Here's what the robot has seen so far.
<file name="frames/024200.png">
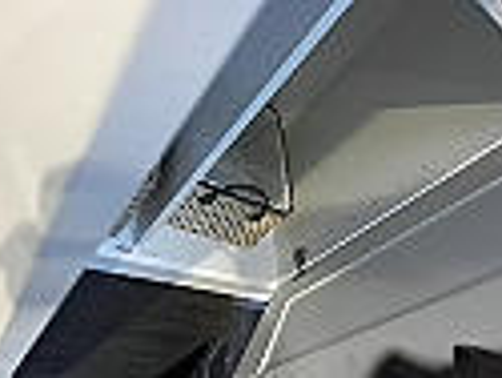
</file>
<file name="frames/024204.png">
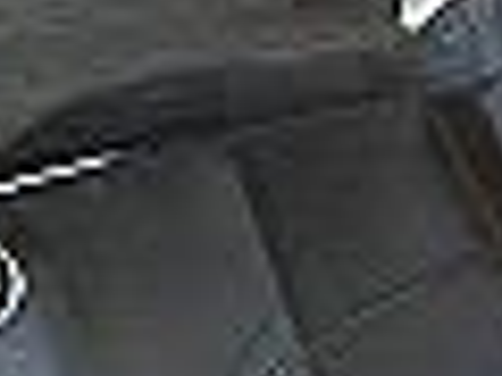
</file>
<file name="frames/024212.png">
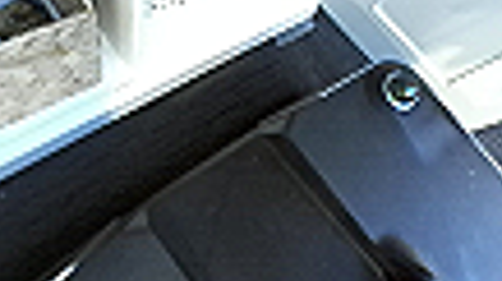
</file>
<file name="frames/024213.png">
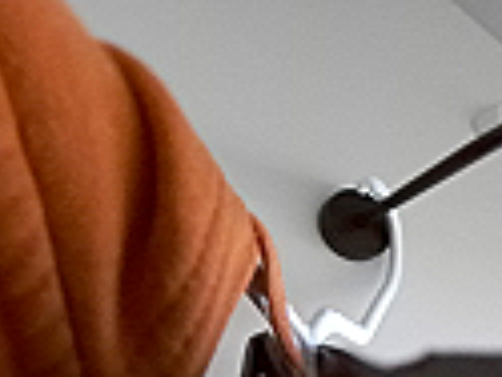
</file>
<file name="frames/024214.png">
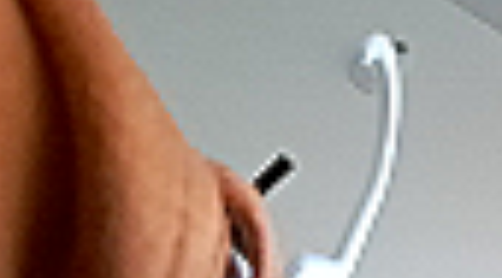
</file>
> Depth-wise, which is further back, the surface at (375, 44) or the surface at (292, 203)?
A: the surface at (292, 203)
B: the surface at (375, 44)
B
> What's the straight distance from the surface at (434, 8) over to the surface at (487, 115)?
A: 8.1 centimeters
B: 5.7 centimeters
A
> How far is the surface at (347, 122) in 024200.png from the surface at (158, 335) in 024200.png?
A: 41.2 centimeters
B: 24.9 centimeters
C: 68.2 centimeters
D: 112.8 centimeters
C
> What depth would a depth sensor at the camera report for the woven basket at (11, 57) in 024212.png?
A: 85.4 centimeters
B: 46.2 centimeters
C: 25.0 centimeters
B
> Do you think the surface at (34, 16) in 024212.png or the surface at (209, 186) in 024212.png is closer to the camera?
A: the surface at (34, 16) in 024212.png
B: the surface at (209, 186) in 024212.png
B
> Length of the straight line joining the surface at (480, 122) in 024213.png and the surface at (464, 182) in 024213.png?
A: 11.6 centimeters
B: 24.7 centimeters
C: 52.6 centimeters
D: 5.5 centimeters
D
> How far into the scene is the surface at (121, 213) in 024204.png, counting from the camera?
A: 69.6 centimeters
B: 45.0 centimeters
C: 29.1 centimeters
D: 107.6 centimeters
B
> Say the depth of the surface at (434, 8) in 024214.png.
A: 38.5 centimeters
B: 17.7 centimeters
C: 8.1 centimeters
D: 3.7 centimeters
A
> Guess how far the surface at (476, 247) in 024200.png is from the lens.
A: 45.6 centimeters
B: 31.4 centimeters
A
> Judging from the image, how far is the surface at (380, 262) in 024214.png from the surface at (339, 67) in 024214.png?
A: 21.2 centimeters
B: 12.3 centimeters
B
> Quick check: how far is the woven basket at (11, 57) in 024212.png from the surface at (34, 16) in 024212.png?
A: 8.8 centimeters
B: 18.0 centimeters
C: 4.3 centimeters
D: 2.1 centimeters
B
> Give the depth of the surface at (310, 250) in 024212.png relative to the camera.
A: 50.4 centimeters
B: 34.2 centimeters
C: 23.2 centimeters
A
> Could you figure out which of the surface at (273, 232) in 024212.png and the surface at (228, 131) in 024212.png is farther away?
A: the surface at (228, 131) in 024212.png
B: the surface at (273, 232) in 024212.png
A
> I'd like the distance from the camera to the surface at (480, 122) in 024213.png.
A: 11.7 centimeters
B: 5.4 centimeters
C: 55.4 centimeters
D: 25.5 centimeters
D
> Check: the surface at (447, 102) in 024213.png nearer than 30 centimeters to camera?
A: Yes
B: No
A
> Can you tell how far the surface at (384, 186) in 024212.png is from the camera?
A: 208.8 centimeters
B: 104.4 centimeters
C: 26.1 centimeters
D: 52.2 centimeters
D
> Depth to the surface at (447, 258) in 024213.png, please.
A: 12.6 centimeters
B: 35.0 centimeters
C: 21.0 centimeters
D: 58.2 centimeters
C
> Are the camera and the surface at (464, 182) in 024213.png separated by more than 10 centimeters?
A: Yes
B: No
A
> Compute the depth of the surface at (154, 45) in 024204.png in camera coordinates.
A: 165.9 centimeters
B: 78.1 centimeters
B
